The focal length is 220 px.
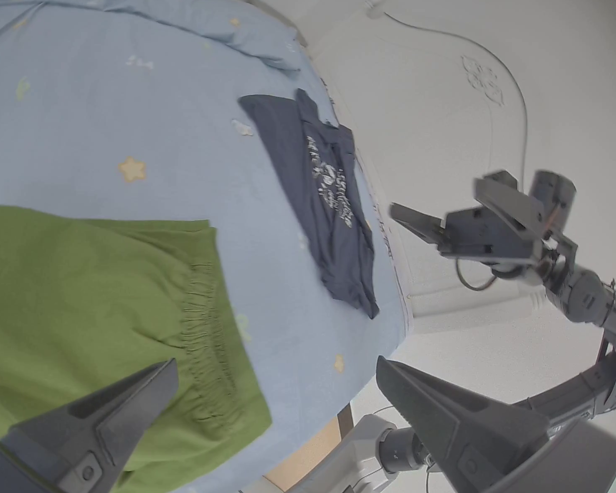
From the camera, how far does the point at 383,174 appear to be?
78.1 centimetres

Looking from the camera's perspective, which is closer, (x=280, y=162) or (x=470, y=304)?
(x=280, y=162)

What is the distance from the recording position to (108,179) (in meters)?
0.18

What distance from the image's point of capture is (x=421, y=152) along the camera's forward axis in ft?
2.25

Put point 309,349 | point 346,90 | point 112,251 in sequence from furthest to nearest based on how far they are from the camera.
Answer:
point 346,90 → point 309,349 → point 112,251

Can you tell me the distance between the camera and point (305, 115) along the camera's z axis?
57.2cm

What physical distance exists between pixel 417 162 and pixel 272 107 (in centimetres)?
52.1

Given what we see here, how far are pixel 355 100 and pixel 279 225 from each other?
79.7 cm

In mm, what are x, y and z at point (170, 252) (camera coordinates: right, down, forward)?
(-144, 5, 200)

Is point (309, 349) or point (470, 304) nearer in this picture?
point (309, 349)

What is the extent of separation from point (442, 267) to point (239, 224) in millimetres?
656

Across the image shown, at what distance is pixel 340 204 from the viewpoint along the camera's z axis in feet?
1.78

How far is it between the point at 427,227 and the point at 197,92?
1.414ft

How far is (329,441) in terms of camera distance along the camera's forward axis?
0.83 m

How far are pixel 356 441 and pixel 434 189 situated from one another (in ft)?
2.39

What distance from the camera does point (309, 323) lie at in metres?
0.35

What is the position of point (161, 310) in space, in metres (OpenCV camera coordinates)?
(-0.126, 0.055, 0.156)

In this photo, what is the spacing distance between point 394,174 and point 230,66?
0.62m

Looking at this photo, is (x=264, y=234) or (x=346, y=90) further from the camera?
(x=346, y=90)

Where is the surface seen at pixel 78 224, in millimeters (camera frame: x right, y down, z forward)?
(-205, -23, 130)

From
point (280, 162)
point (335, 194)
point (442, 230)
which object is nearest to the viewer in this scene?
point (442, 230)

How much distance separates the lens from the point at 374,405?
33.18 inches

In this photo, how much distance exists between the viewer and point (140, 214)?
0.659ft
